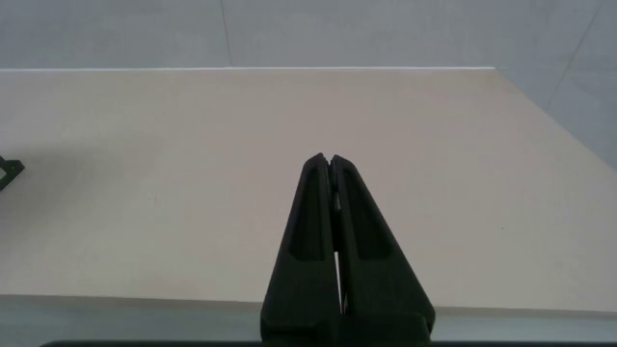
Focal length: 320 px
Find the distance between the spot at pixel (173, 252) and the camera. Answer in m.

It's about 0.357 m away.

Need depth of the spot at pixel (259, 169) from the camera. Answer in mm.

The camera is 456 mm from the spot at pixel (259, 169).

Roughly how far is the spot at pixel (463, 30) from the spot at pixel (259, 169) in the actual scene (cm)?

I'd say 57.3 cm.

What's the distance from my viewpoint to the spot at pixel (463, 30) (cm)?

69.2 cm or so.

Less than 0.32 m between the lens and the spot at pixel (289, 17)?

nope

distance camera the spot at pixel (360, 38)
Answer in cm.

Its depth is about 71.1 cm.

